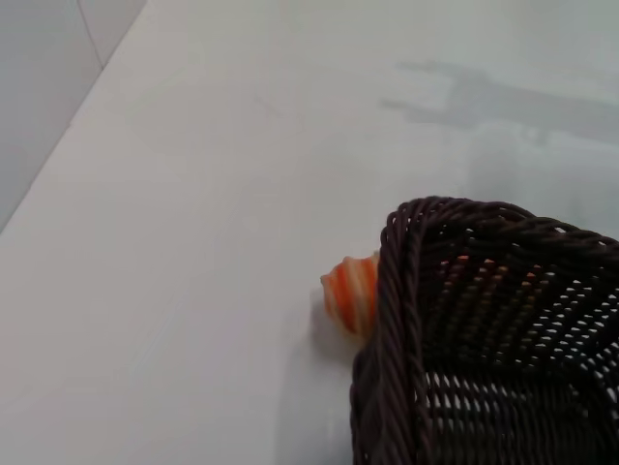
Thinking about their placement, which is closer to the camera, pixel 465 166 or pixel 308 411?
pixel 308 411

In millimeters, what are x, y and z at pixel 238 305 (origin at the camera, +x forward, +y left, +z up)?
(434, 48, -52)

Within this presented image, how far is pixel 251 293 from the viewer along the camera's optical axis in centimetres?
44.1

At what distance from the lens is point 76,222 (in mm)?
475

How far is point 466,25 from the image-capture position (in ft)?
2.194

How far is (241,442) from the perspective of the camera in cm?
37.2

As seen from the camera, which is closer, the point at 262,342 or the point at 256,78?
the point at 262,342

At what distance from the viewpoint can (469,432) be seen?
37.0cm

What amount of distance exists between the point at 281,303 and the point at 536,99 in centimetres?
34.7

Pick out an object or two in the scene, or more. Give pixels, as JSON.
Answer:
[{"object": "basket", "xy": [406, 319]}]

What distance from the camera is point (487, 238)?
34.8 centimetres

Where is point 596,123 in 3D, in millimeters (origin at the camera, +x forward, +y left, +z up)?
(575, -283, 108)

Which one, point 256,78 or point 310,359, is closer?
point 310,359

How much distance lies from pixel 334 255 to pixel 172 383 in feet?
0.511

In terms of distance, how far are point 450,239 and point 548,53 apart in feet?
1.302

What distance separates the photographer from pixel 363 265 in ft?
1.319

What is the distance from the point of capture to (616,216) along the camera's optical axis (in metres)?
0.498

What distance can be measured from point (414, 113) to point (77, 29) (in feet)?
1.038
